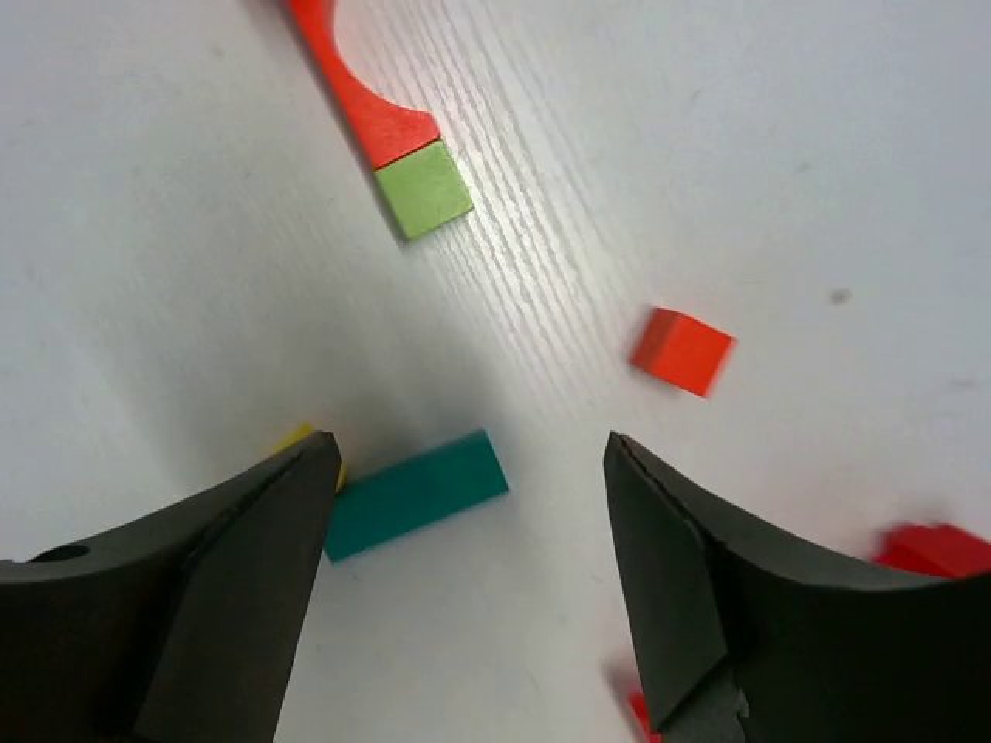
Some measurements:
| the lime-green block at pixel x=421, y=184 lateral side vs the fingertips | left |
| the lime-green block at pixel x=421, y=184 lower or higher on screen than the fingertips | higher |
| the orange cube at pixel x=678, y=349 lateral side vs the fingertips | right |
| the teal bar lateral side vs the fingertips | left |
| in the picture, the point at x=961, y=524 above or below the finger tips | below |
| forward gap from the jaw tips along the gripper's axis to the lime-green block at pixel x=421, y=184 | 99 mm |
